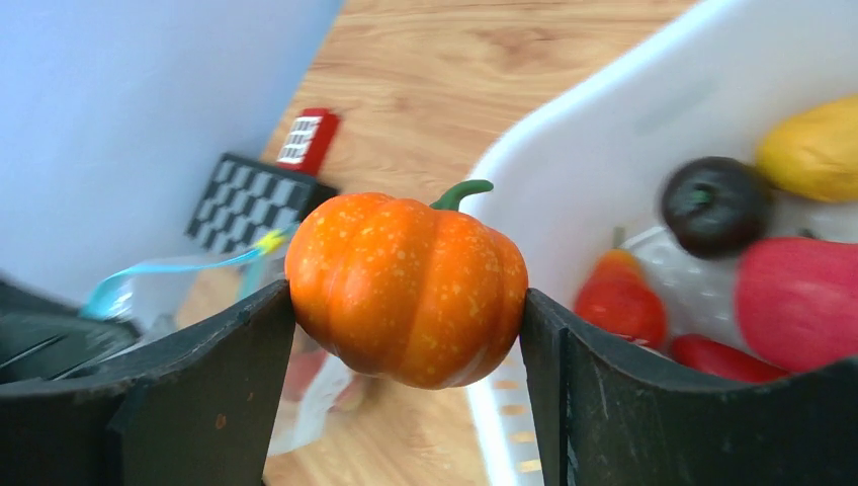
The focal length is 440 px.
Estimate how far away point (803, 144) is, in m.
0.232
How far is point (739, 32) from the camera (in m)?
0.212
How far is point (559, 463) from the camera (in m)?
0.102
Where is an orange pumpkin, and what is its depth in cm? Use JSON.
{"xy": [406, 275], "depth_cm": 11.2}
